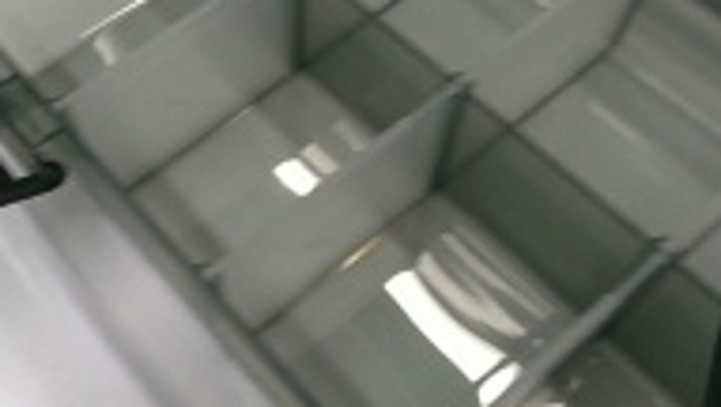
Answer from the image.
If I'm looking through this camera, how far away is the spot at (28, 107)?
Approx. 15.9 centimetres.
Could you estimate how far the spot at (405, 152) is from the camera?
Approx. 16.9 centimetres.
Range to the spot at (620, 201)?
Approx. 20.2 centimetres.
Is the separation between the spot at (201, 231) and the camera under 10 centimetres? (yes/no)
No.
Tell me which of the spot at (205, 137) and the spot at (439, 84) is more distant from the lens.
The spot at (205, 137).
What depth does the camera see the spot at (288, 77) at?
Approx. 21.2 centimetres.
